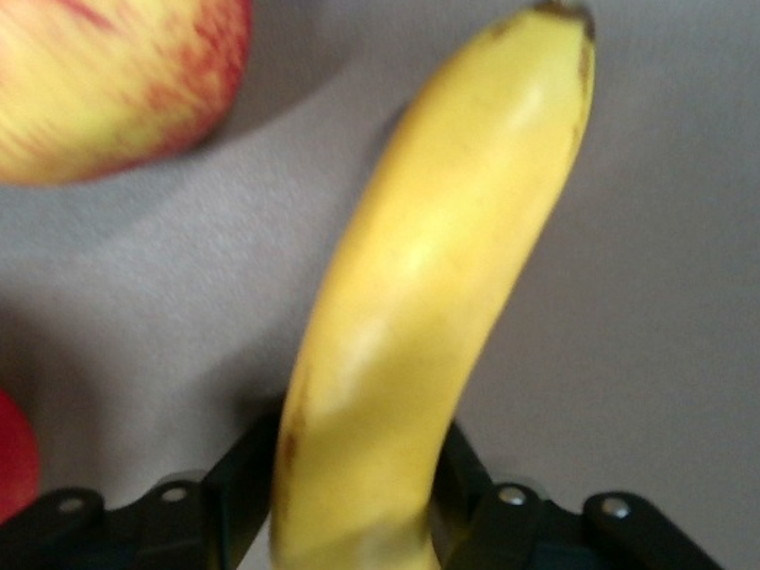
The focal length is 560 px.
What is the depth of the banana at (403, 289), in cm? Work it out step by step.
True size ≈ 3.6 cm
Opposite edges: (331, 265), (495, 320)
Apparent size = sqrt((495 - 331)^2 + (320 - 265)^2) = 173 px
Distance = focal length * true size / apparent size = 560 * 3.6 / 173 = 11.7 cm
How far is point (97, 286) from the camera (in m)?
0.148
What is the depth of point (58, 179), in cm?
9.5
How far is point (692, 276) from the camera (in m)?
0.146
